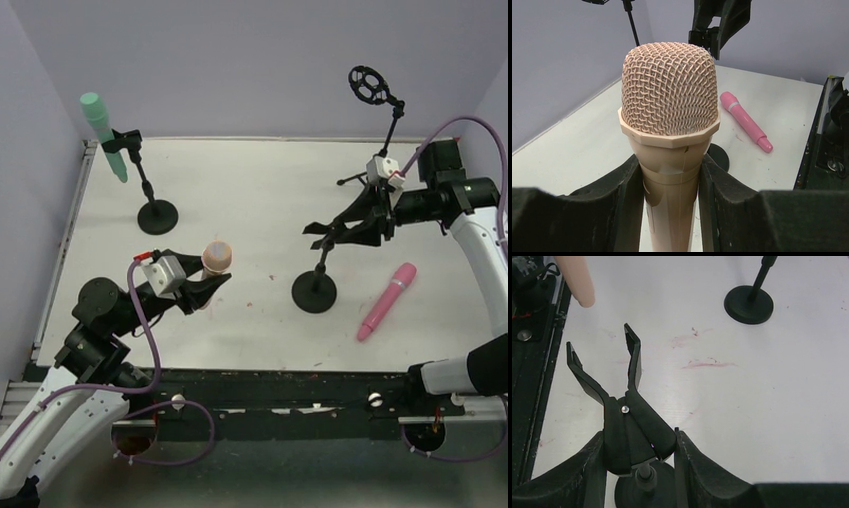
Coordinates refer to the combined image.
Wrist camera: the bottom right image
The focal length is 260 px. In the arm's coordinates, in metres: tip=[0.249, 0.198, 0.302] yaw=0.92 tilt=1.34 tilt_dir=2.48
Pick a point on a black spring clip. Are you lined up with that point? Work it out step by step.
Black spring clip: at (630, 425)
Going straight down, the gripper lands at: (642, 438)
Offset right in the picture ≈ -0.005 m
Offset up in the picture ≈ 0.002 m
Picture right, in the arm's axes = (cos(yaw), sin(yaw)) = (cos(0.92), sin(0.92)) = (0.606, 0.796)
Picture up, in the arm's axes = (-sin(yaw), cos(yaw)) = (-0.796, 0.606)
Move = offset right * picture right + offset up * picture up = -0.005 * (0.606, 0.796) + 0.002 * (-0.796, 0.606) = (-0.005, -0.003) m
Target = tip + move = (0.249, 0.198) + (-0.005, -0.003) = (0.244, 0.195) m
Length of the move = sqrt((-0.005)^2 + (-0.003)^2) = 0.006 m
Lined up (within 0.02 m)? 0.006 < 0.02, so yes
